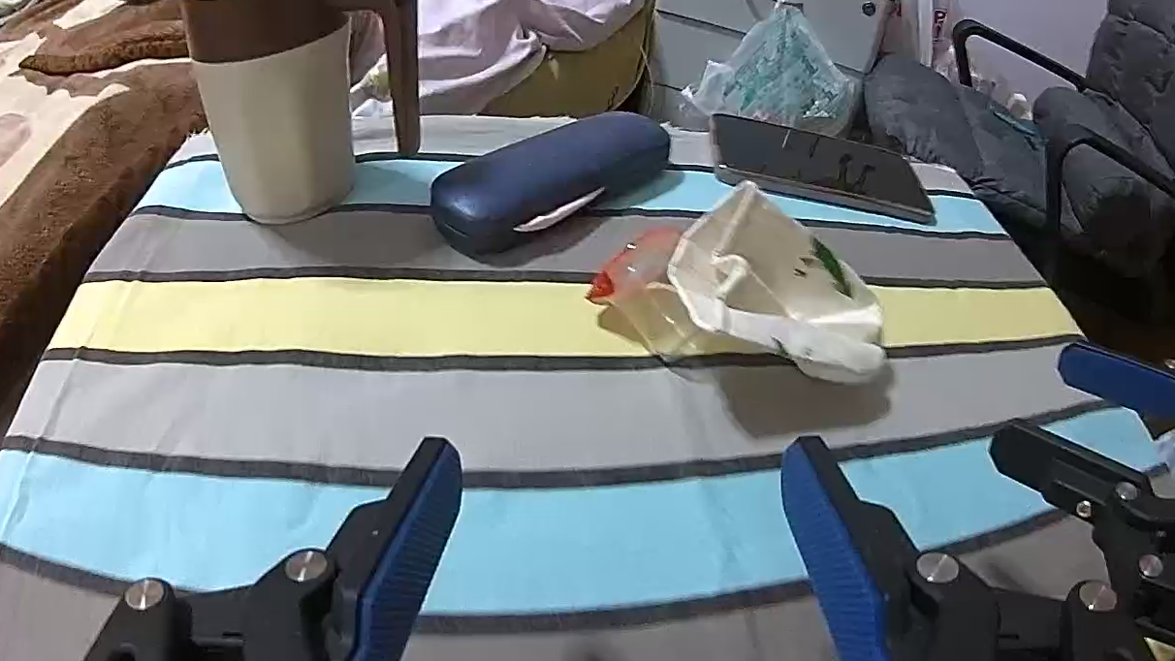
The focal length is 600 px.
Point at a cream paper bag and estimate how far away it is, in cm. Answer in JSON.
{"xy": [748, 273], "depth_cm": 22.1}
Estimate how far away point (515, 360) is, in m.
0.23
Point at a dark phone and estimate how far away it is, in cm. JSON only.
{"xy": [823, 168], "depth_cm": 37.7}
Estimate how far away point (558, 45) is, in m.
0.79
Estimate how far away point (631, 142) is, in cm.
32.6
